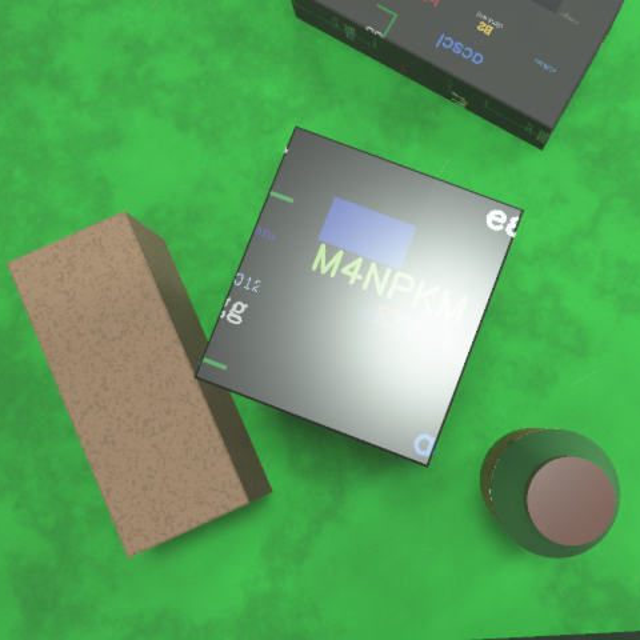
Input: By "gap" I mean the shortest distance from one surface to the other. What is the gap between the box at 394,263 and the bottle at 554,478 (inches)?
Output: 1.1 inches
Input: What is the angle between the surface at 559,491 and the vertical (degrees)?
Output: 90°
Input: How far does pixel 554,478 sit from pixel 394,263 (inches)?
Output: 4.0 inches
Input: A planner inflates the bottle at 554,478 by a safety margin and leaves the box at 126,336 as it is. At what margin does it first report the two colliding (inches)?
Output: 3.8 inches
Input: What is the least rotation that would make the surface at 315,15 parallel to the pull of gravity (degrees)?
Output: 0°
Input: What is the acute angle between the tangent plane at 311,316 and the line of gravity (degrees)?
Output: 90°
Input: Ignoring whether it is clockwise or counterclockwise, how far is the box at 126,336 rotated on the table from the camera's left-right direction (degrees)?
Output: 66°
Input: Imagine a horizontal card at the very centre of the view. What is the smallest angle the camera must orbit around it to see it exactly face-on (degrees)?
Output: 9°
